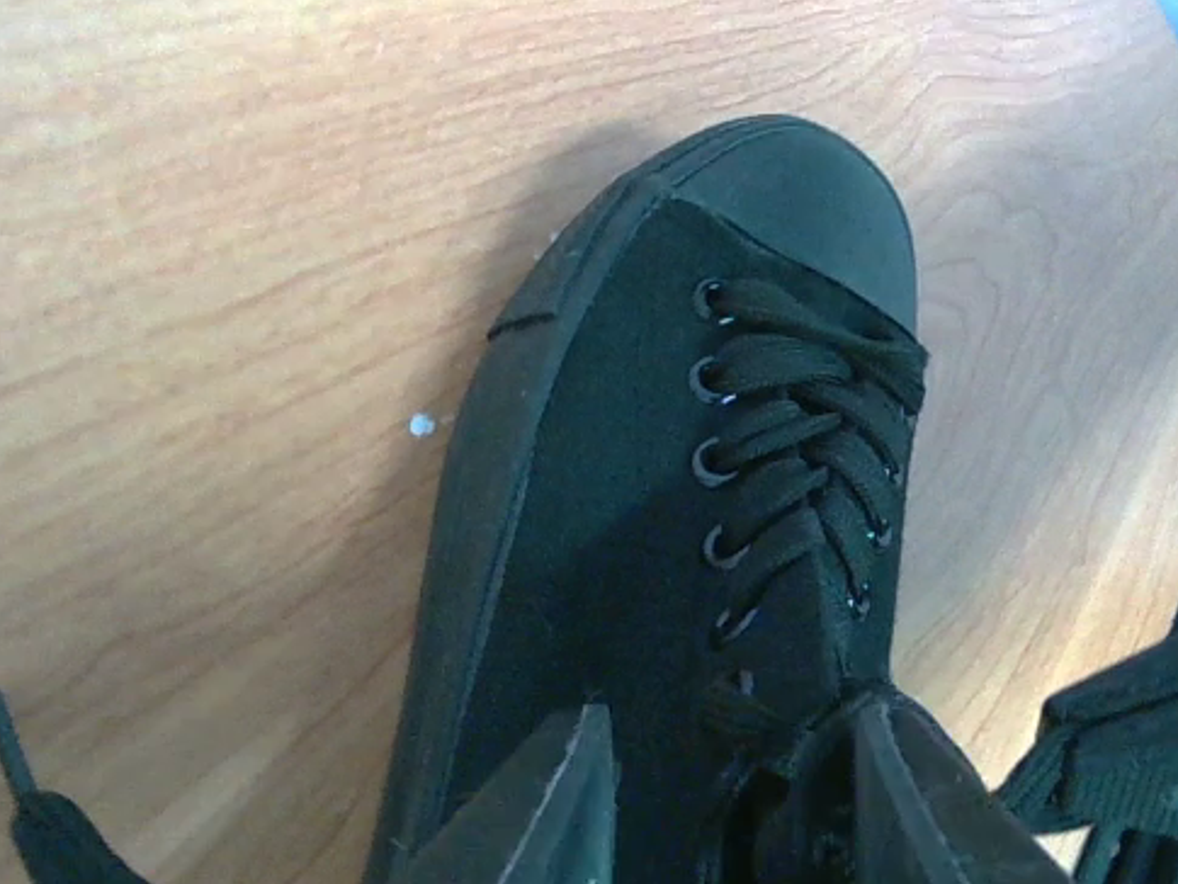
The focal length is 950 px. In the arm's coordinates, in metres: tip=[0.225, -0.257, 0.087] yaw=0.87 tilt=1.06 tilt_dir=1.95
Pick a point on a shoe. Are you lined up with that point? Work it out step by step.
Shoe: pixel (666, 537)
Where the gripper would land, going straight down: (415, 807)
Gap right in the picture ~ 0.021 m
Gap up in the picture ~ 0.040 m
Picture right, in the arm's axes = (cos(yaw), sin(yaw)) = (cos(0.87), sin(0.87)) = (0.645, 0.764)
Picture up, in the arm's axes = (-sin(yaw), cos(yaw)) = (-0.764, 0.645)
Move = gap right * picture right + gap up * picture up = 0.021 * (0.645, 0.764) + 0.040 * (-0.764, 0.645) = (-0.017, 0.042) m
New position = tip + move = (0.225, -0.257) + (-0.017, 0.042) = (0.208, -0.215) m
Distance to move = sqrt((-0.017)**2 + 0.042**2) = 0.045 m
Lined up (within 0.02 m)? 0.045 >= 0.02, so no
